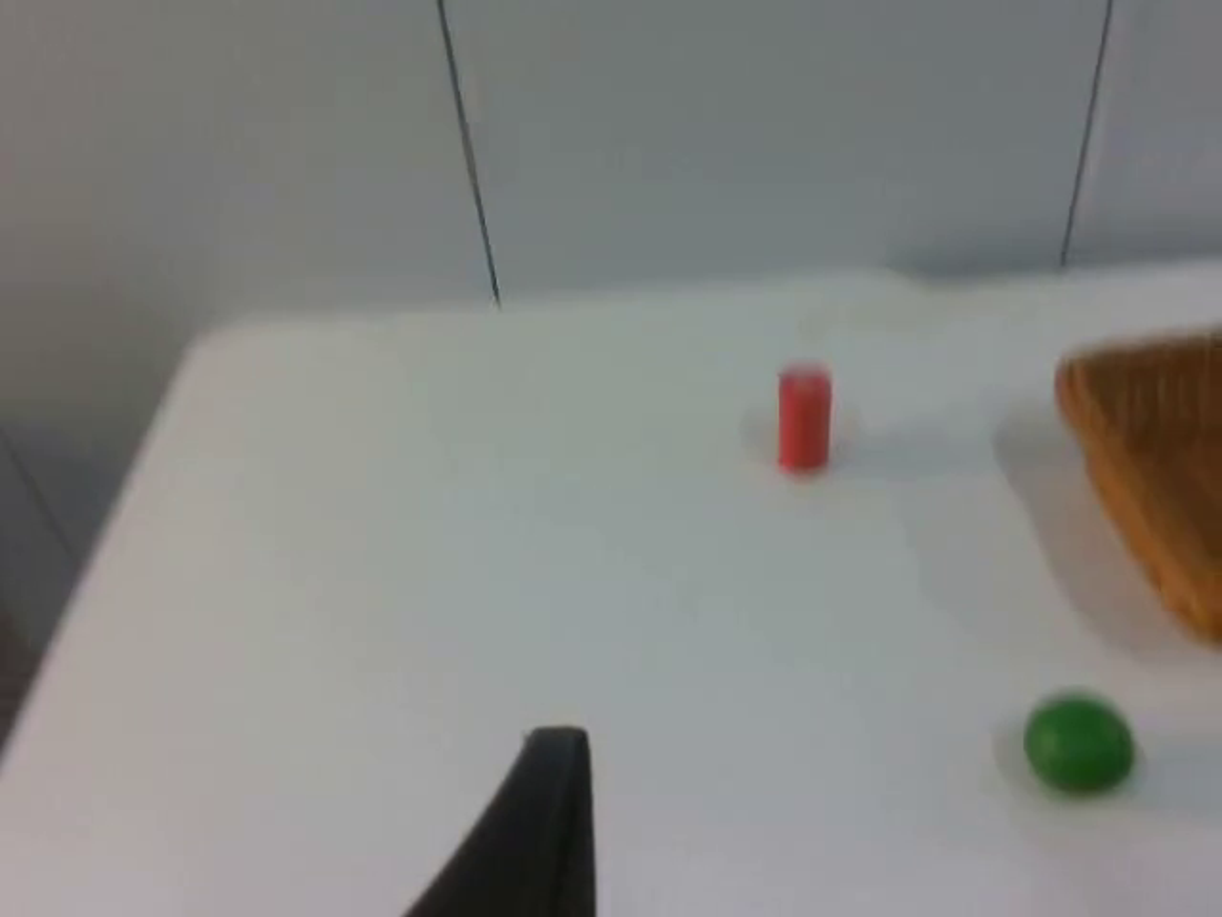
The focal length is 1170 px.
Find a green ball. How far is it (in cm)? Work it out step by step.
Position in the image: (1079, 742)
Opposite edges: (1079, 692), (1079, 795)
Size in the image = 795 - 692 = 103 px
True size: about 4.1 cm
Depth = focal length * true size / size in the image = 1170 * 4.1 / 103 = 46.6 cm
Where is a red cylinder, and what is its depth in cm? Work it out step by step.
Position in the image: (802, 419)
Opposite edges: (805, 363), (805, 474)
Size in the image = 474 - 363 = 111 px
True size: about 6.4 cm
Depth = focal length * true size / size in the image = 1170 * 6.4 / 111 = 67.5 cm
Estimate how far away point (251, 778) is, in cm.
53.0
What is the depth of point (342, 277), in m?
0.831
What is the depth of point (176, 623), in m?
0.612
